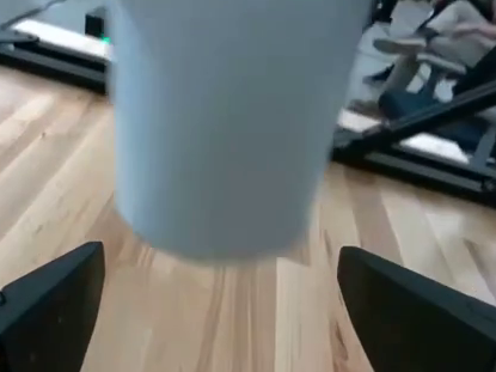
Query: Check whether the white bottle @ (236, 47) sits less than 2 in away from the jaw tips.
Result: no
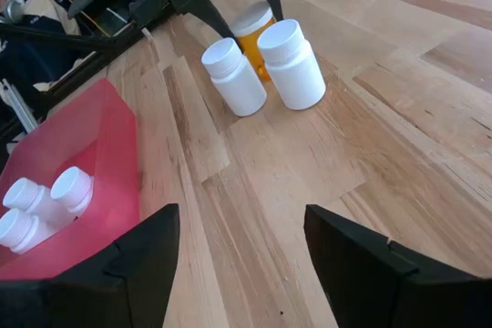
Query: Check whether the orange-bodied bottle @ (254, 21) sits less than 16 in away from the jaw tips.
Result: yes
